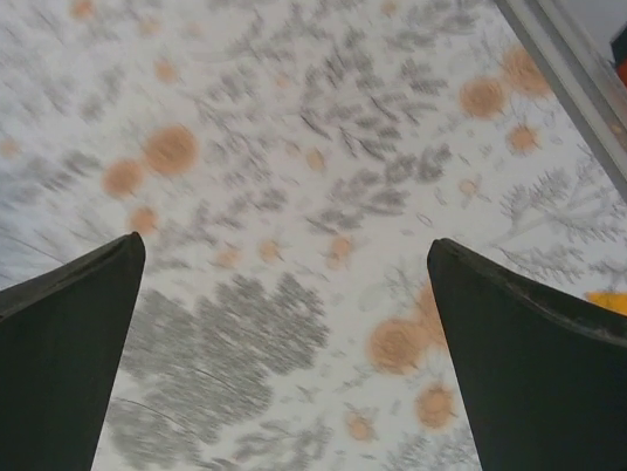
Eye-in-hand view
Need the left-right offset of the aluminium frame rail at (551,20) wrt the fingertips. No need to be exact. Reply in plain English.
Measured sideways from the fingers, the position of the aluminium frame rail at (551,20) is 0.19 m to the right.
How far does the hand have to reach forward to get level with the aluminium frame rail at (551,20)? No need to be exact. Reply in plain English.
Along the gripper's pointing direction, the aluminium frame rail at (551,20) lies ahead of the fingertips by 0.23 m.
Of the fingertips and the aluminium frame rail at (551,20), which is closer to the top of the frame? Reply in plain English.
The aluminium frame rail at (551,20) is nearer the top of the frame than the fingertips.
